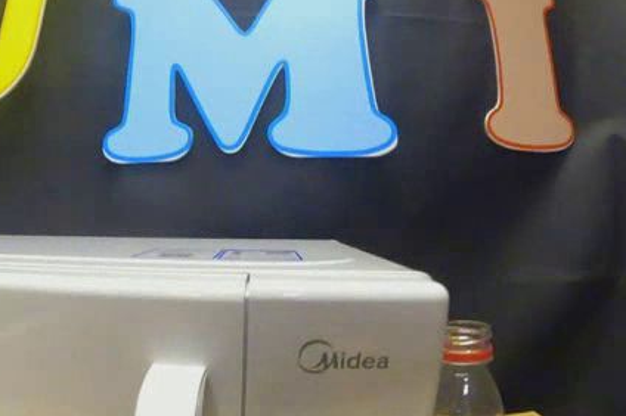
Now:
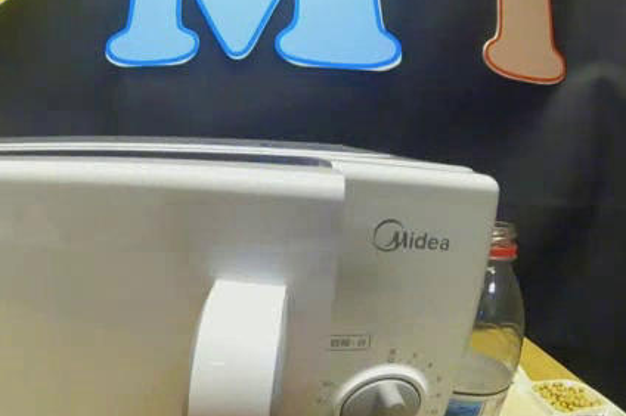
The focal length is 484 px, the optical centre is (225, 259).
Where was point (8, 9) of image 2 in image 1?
[11, 101]
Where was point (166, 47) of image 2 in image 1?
[160, 143]
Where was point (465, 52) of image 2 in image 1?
[465, 126]
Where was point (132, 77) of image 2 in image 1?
[129, 172]
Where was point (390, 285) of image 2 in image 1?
[321, 406]
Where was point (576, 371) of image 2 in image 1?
out of view
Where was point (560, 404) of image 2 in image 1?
out of view
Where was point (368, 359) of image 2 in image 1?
out of view
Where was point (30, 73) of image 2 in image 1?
[33, 165]
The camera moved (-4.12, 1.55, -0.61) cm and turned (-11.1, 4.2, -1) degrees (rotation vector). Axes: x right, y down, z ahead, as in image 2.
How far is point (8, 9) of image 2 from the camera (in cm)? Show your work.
In image 1: (11, 101)
Lens distortion: too large to triangulate
Depth ~ 50.3 cm
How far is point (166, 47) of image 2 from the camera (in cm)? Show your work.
In image 1: (160, 143)
Lens distortion: too large to triangulate
Depth ~ 51.3 cm
